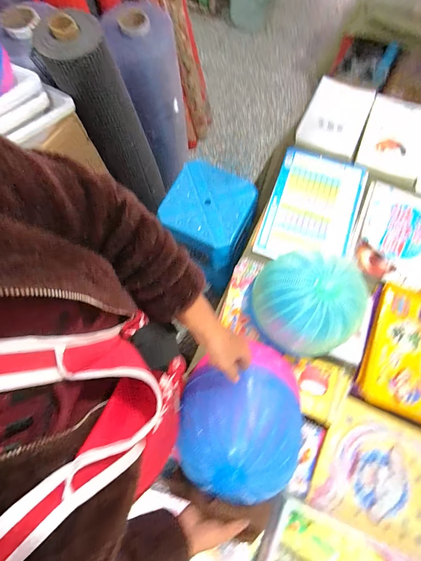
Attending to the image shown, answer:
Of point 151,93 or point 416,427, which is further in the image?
point 151,93

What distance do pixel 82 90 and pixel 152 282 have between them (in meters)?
0.66

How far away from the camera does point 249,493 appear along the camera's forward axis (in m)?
0.49

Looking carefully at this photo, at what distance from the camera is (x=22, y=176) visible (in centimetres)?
20.8

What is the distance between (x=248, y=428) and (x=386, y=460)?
0.42m

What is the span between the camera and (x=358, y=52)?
1436mm

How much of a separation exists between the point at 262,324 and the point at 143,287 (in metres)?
0.38

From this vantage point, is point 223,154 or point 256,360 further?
point 223,154

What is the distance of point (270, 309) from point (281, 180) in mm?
462

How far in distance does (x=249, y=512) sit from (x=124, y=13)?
1275mm

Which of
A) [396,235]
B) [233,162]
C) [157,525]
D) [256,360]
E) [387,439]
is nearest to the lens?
[157,525]

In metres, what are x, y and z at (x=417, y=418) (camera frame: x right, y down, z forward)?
(0.482, 0.321, 0.639)

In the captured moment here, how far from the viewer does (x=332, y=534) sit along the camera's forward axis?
0.57 m

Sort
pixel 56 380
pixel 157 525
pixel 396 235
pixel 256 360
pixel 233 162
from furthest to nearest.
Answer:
pixel 233 162
pixel 396 235
pixel 256 360
pixel 157 525
pixel 56 380

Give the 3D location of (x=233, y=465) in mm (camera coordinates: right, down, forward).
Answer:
(39, 314, 465)

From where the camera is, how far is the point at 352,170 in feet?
2.81

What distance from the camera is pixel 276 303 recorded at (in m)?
0.59

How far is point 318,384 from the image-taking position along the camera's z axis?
65.6 centimetres

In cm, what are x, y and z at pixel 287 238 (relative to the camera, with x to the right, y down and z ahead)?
(22.4, -12.4, 80.2)

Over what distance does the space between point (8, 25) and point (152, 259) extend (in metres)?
0.82

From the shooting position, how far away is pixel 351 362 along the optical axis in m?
0.70

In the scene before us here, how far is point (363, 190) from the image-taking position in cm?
84.0

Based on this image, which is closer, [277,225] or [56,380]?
[56,380]
